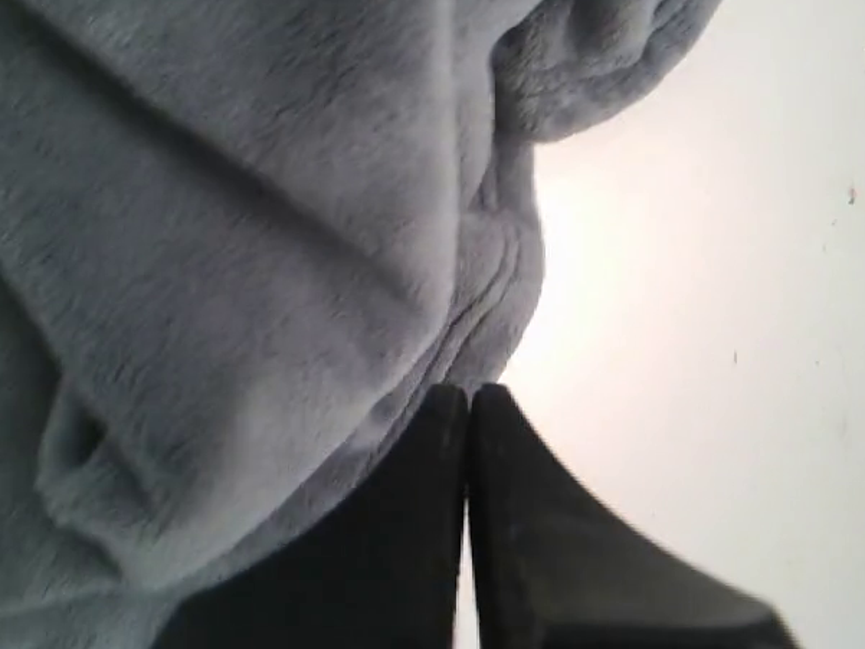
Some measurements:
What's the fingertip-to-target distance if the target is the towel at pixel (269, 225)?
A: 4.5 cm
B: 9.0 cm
B
